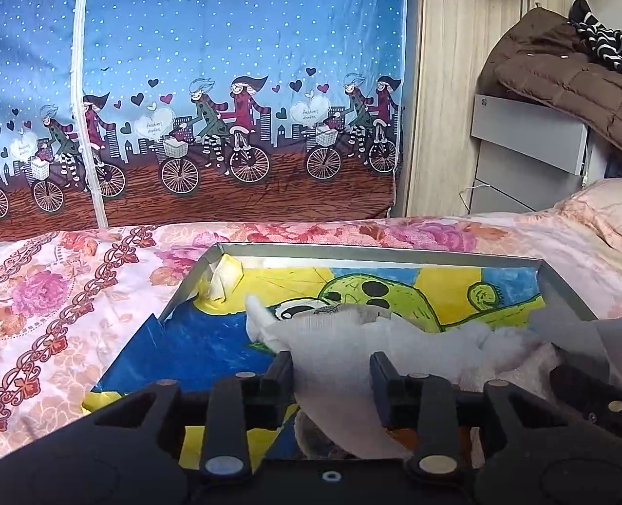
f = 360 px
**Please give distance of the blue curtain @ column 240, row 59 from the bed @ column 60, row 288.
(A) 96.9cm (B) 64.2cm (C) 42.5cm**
B

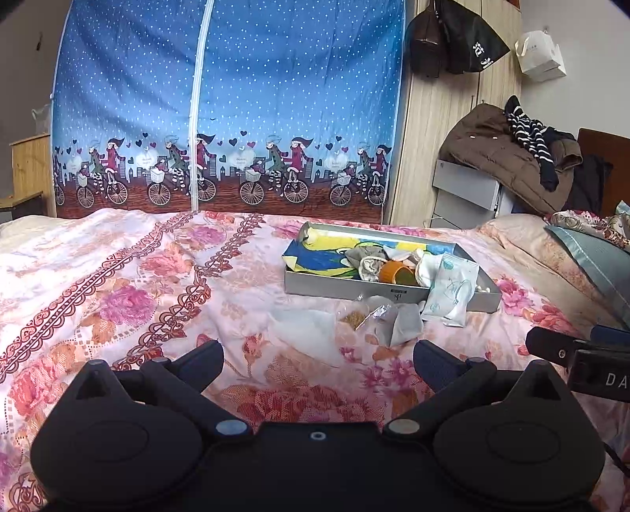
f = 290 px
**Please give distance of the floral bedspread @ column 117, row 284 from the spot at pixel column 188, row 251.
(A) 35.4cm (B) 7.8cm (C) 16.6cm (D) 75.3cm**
C

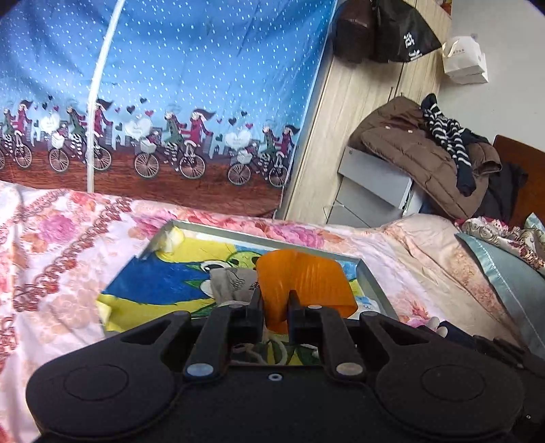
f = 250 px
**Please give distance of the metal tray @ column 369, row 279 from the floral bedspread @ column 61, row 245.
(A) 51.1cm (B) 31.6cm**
A

